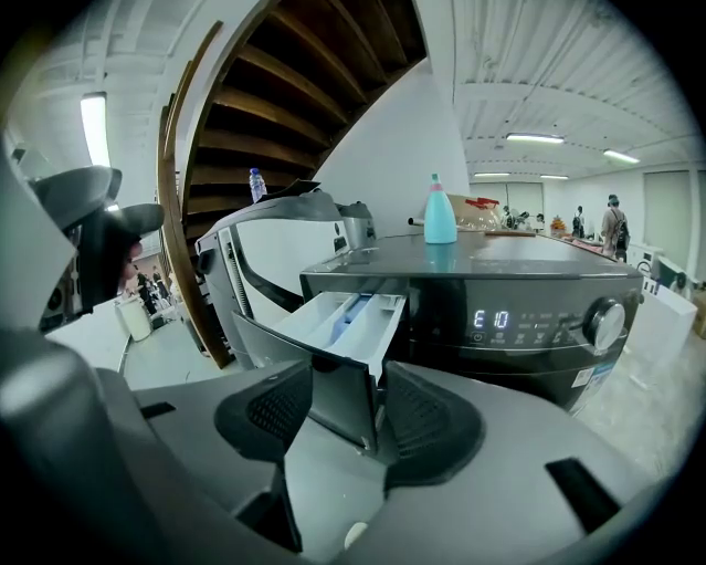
Measured from the camera, the lit display located at (492, 321) is 16.0 centimetres away.
The distance between the camera and the spot at pixel (209, 273) comes out to 62.2 centimetres.
Seen from the camera, the spot at pixel (378, 155) lies at a depth of 134.3 centimetres.
From where the picture was taken, the spot at pixel (313, 246) is about 56.0 centimetres away.
The extra depth of the spot at pixel (280, 281) over the spot at pixel (505, 259) is 34.7 centimetres.
The camera is separated from the spot at pixel (386, 248) by 42.1 centimetres.
From the viewpoint of this photo, the spot at pixel (470, 322) is 17.3 centimetres away.
From the spot at pixel (386, 248) to the lit display located at (492, 321) it is 30.5 centimetres.
